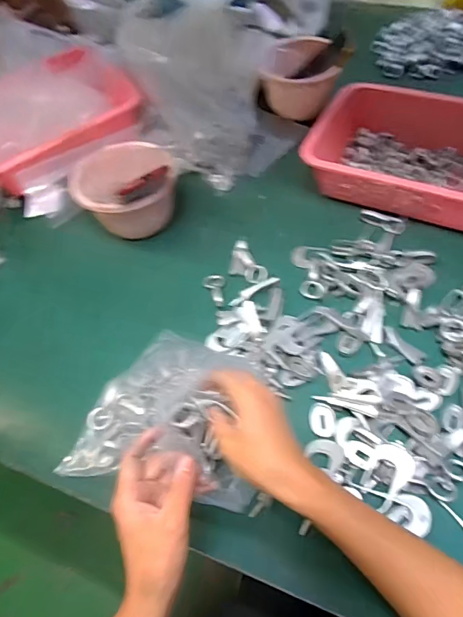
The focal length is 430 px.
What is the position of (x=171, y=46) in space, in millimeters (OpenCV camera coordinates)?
(-98, -436, 803)

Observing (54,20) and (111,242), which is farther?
(54,20)

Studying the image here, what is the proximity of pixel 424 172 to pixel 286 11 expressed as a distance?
43.1cm

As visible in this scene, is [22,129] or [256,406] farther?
[22,129]

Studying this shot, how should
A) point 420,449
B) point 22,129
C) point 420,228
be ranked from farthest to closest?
point 22,129 > point 420,228 > point 420,449

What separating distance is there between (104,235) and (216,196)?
19.3cm

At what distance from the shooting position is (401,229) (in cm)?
65.3

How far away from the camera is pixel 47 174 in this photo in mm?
708

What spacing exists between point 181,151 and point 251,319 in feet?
1.203

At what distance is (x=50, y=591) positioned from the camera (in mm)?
1033

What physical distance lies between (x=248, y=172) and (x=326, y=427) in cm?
48.7

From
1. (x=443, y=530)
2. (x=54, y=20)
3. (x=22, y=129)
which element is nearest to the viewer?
(x=443, y=530)

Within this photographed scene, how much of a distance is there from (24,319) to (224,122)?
0.452 metres

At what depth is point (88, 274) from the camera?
671 mm

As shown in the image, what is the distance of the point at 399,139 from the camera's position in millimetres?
787

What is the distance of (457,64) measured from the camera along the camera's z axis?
90.3 centimetres

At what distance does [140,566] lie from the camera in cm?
30.1

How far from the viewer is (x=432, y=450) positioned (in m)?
0.422

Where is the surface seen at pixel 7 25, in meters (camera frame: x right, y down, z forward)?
(-0.413, -0.518, 0.907)

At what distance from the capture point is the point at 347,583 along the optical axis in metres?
0.389

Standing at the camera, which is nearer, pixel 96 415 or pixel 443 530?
pixel 443 530

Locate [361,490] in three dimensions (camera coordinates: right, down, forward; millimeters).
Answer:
(135, 189, 419)

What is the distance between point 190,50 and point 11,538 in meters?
1.305
